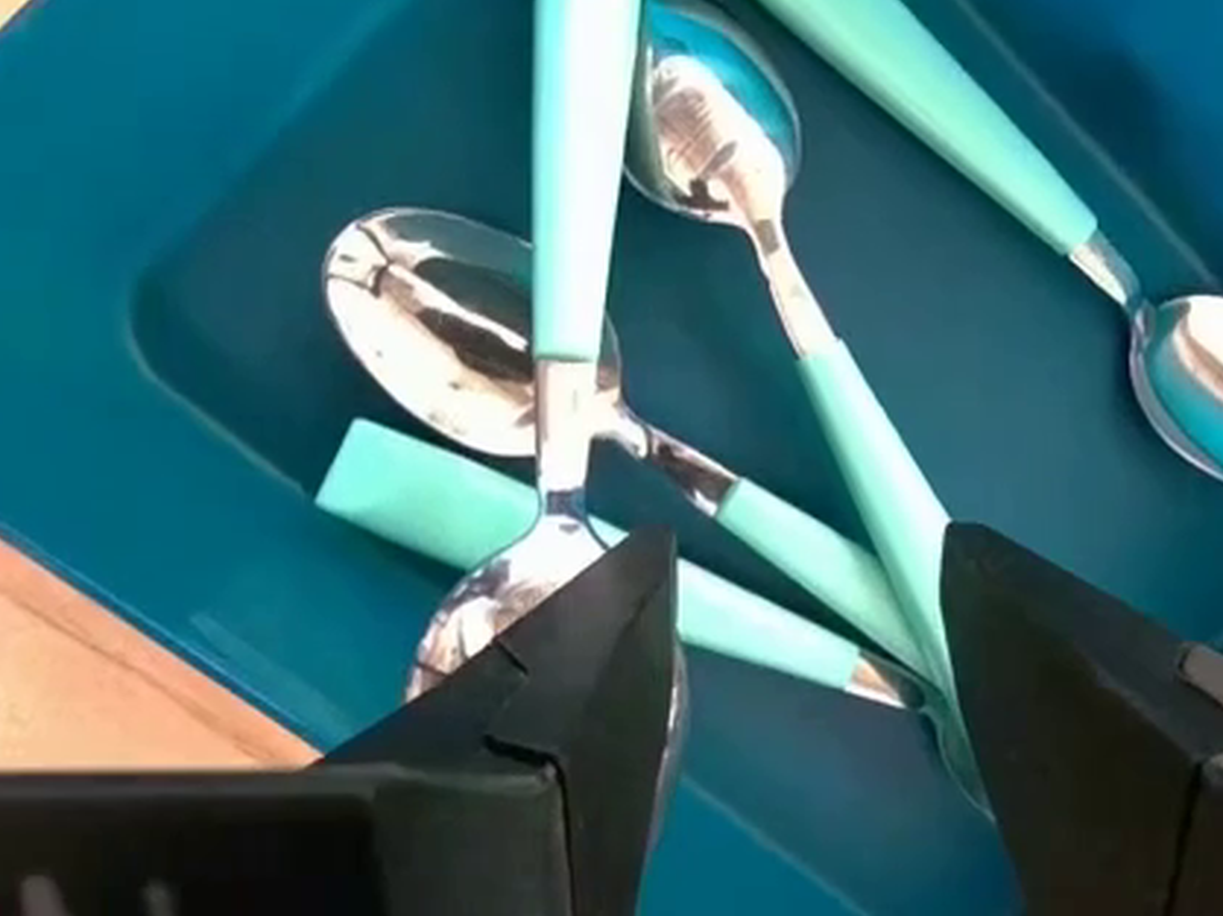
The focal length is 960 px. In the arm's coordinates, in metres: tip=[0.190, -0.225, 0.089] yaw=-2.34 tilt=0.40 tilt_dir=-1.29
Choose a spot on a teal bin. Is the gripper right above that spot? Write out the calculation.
Teal bin: at (74, 273)
Going straight down, the gripper lands at: (709, 499)
Error right in the picture: about -0.110 m
Error up in the picture: about 0.041 m
Picture right, in the arm's axes = (cos(yaw), sin(yaw)) = (cos(-2.34), sin(-2.34)) = (-0.696, -0.718)
Picture up, in the arm's axes = (-sin(yaw), cos(yaw)) = (0.718, -0.696)
Move = error right * picture right + error up * picture up = -0.110 * (-0.696, -0.718) + 0.041 * (0.718, -0.696) = (0.106, 0.050) m
Goal = tip + move = (0.190, -0.225) + (0.106, 0.050) = (0.296, -0.175) m
Length of the move = sqrt(0.106^2 + 0.050^2) = 0.117 m
Lined up (within 0.02 m)? 0.117 >= 0.02, so no
